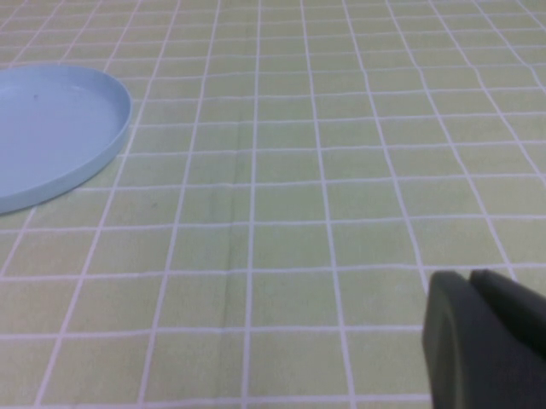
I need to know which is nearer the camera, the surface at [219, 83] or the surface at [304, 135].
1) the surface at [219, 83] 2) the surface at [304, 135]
2
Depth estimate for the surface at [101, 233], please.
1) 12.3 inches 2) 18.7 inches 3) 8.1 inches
1
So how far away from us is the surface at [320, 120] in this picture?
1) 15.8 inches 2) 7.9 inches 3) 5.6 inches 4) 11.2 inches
1
